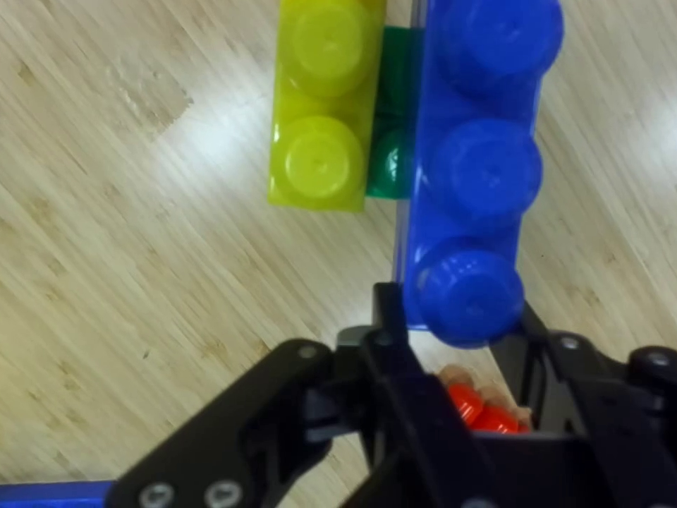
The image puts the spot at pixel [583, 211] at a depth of 34 centimeters.
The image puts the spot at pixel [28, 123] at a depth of 32 centimeters.
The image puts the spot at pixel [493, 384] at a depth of 38 centimeters.
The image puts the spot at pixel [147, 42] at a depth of 31 centimeters.
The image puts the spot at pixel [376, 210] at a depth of 34 centimeters.
